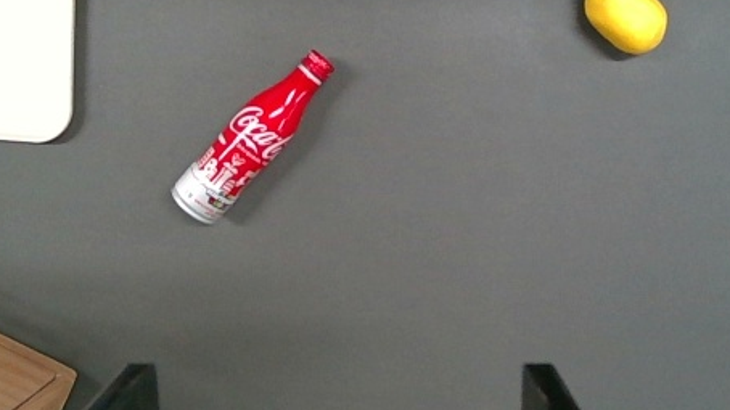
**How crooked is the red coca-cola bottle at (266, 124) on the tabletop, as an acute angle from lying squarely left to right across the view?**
Approx. 47 degrees.

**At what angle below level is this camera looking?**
Approx. 80 degrees.

